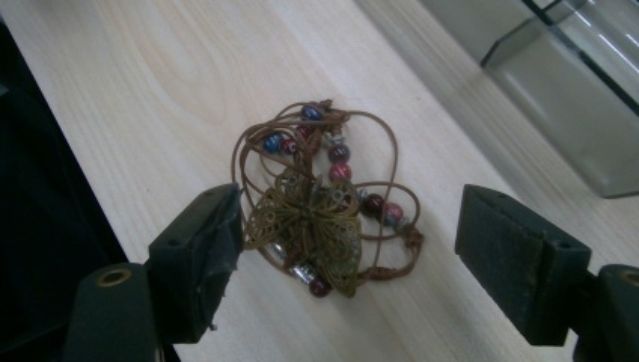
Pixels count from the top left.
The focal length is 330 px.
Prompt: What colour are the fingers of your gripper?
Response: The gripper fingers are black.

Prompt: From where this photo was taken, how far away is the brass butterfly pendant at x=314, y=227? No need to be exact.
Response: Approx. 11 centimeters.

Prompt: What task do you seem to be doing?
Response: Picking up beaded cord jewellery

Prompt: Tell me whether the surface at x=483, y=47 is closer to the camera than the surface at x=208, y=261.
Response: No.

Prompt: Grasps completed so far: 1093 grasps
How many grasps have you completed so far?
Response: 1093 grasps

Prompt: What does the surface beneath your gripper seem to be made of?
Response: Wood or wood-look laminate

